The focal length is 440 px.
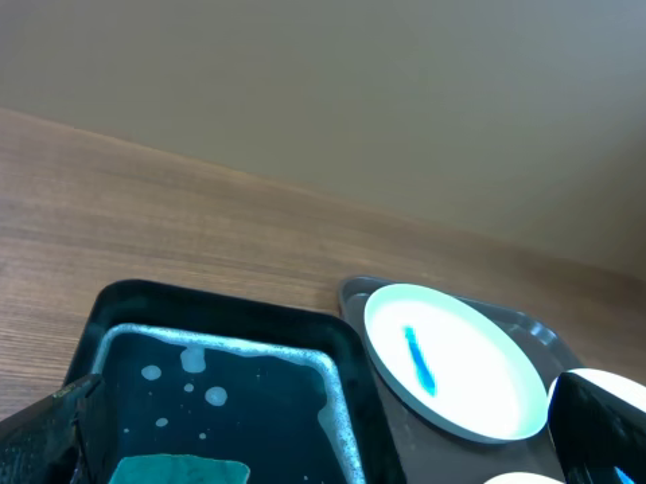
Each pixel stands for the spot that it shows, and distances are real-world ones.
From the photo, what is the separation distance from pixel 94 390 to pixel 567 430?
0.097 m

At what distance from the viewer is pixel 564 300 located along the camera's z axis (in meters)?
0.659

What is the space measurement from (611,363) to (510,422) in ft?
0.871

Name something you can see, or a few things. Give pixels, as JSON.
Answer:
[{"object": "sponge", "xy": [176, 469]}]

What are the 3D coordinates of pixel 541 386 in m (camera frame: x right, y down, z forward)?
(0.206, 0.136, 0.404)

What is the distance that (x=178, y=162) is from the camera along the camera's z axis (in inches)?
22.37

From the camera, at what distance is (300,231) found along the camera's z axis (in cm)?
53.3

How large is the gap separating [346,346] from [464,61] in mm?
442

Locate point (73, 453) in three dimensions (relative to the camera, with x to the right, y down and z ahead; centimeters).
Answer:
(-4.7, 4.0, 8.3)

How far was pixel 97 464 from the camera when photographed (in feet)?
0.295

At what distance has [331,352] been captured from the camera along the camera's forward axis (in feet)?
1.145

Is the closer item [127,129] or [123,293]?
[123,293]

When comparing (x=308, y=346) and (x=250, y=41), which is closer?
(x=308, y=346)

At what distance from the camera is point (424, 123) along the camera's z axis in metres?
0.626

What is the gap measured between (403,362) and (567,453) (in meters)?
0.311

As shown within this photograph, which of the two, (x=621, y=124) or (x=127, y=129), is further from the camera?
(x=621, y=124)

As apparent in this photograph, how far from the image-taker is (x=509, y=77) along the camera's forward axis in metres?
0.608

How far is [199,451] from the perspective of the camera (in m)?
0.254
